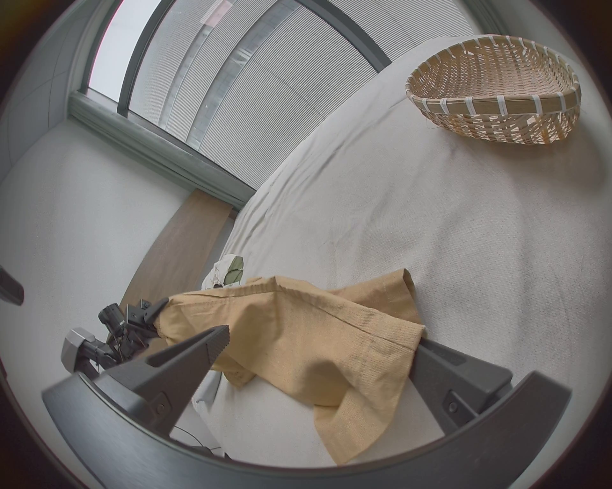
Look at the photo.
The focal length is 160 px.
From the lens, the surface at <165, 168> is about 1.088 m away.
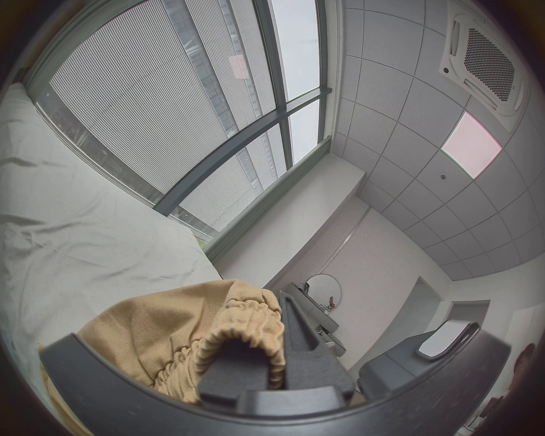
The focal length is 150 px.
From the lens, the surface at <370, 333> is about 1.902 m away.
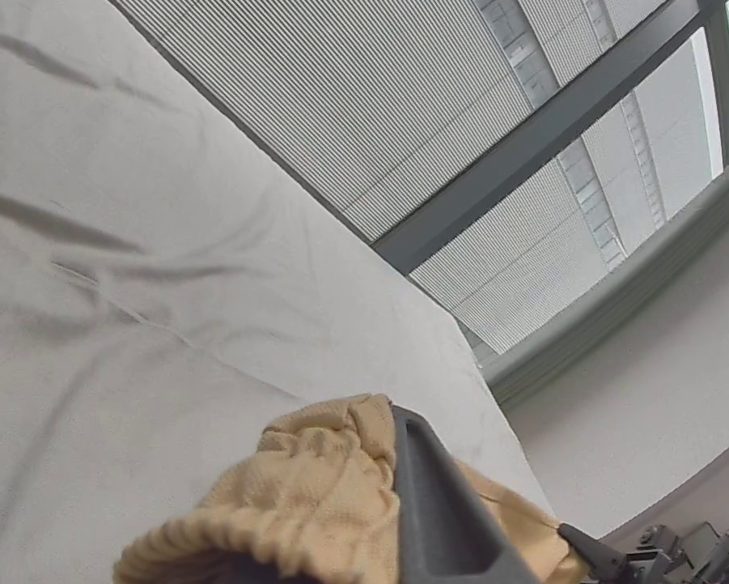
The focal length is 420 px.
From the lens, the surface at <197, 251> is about 0.495 m away.
